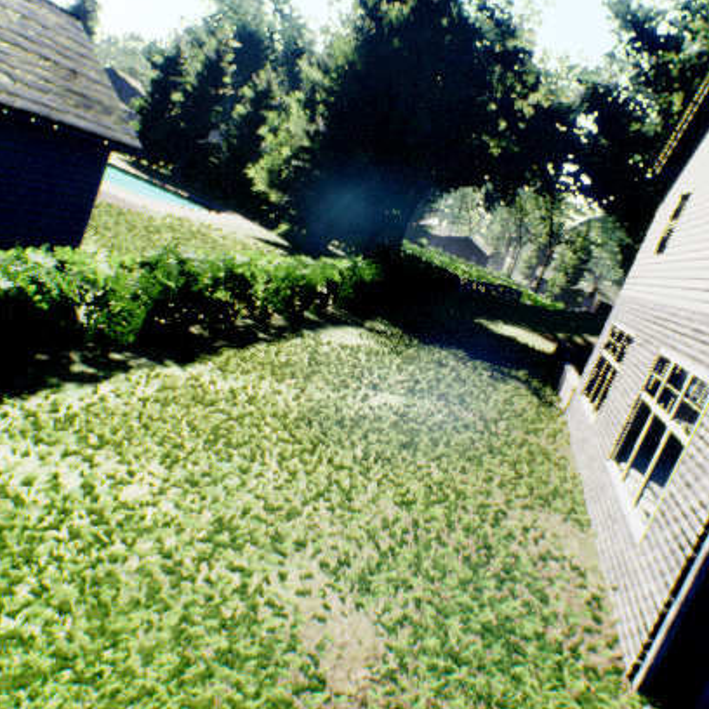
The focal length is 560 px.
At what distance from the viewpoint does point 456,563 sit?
6266 mm

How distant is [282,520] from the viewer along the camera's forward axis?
6.44 m

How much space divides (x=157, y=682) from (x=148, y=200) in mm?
30611

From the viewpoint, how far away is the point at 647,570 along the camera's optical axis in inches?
231

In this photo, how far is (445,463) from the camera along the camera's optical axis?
898 centimetres

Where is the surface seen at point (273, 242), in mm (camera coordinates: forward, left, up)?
(34704, 4990, 7175)

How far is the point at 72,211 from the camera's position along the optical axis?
1232cm

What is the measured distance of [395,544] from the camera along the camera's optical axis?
6.39 meters

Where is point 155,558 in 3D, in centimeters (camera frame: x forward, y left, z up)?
(542, 178, -181)

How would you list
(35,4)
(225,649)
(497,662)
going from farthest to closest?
1. (35,4)
2. (497,662)
3. (225,649)

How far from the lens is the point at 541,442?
11611 millimetres

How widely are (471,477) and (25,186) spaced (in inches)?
393

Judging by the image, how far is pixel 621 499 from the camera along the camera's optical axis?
751 centimetres

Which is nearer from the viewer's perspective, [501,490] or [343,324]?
[501,490]

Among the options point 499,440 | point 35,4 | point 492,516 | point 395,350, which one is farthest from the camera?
point 395,350

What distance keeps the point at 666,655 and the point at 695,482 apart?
160 centimetres

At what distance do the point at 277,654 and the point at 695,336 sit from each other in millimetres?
6225

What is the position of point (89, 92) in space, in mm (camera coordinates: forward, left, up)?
(11974, 5772, 5763)

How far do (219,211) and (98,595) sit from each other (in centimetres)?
3808

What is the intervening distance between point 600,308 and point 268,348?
217 feet

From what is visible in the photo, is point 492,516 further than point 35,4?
No

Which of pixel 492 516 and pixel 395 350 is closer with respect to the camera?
pixel 492 516

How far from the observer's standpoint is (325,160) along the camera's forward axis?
3420cm
